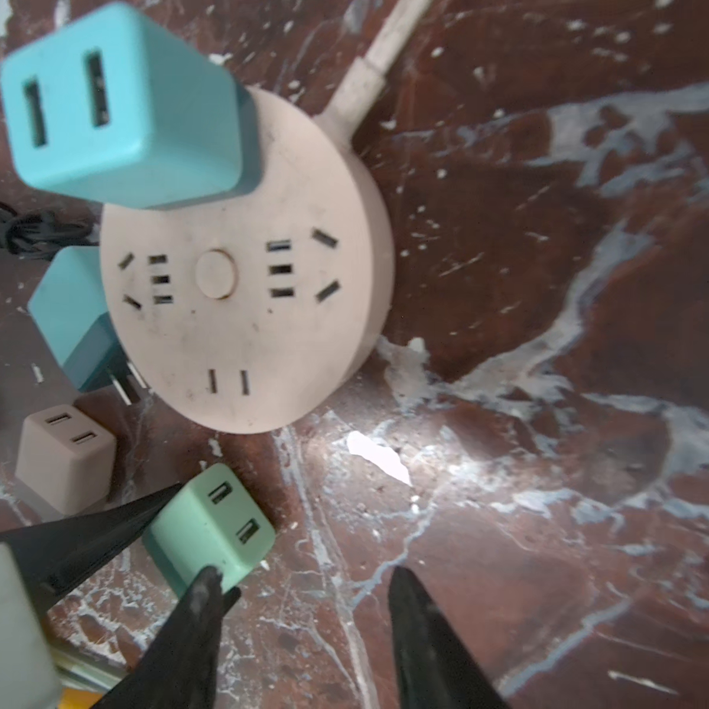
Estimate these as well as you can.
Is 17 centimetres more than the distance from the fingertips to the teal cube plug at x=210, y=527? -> yes
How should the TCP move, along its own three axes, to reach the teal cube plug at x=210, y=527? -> 3.7 centimetres to the left; 3.8 centimetres down; 4.9 centimetres forward
